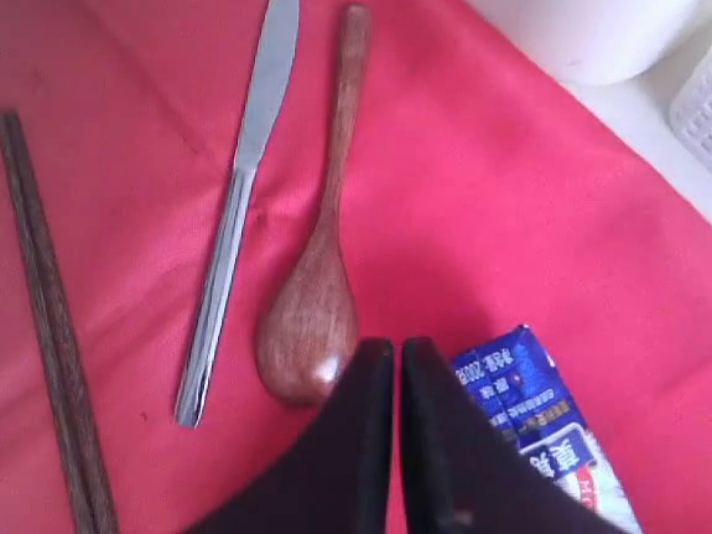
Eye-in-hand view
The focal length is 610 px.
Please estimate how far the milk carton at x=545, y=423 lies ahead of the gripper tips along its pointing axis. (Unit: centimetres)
approx. 5.2 centimetres
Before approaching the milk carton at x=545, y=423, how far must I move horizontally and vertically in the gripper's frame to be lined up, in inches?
1.9 inches right, 2.1 inches down
